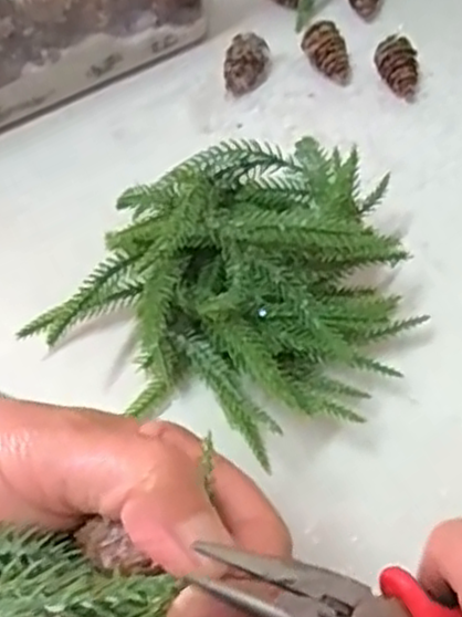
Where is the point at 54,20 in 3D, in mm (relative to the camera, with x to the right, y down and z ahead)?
(-89, -146, 414)

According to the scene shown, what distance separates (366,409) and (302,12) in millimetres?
258

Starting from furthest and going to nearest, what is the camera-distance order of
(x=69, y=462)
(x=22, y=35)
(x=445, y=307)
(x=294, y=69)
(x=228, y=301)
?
(x=294, y=69) > (x=22, y=35) > (x=445, y=307) > (x=228, y=301) > (x=69, y=462)

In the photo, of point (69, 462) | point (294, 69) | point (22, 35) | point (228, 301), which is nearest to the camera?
point (69, 462)

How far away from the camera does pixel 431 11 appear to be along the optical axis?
483mm

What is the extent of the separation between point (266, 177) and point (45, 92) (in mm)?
158

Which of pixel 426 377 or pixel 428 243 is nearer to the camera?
pixel 426 377

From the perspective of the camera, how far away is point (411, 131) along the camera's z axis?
43.4 centimetres

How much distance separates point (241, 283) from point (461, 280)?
4.81 inches

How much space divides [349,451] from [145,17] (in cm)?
27.2

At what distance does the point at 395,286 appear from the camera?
383mm

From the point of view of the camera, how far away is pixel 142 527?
0.172m

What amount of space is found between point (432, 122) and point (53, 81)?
0.209 metres

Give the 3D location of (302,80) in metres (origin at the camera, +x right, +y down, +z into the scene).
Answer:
(0.041, -0.130, 0.453)

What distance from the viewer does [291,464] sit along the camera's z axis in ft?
1.109

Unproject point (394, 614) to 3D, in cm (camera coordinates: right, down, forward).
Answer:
(3.7, 6.9, 17.6)

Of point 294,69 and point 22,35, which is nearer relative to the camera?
point 22,35

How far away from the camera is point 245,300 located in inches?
13.06

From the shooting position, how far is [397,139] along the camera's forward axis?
1.415 feet

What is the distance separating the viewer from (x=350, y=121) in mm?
441

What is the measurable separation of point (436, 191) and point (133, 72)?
18.9 cm

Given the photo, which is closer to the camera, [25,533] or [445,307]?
[25,533]

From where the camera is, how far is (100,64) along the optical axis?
0.450m
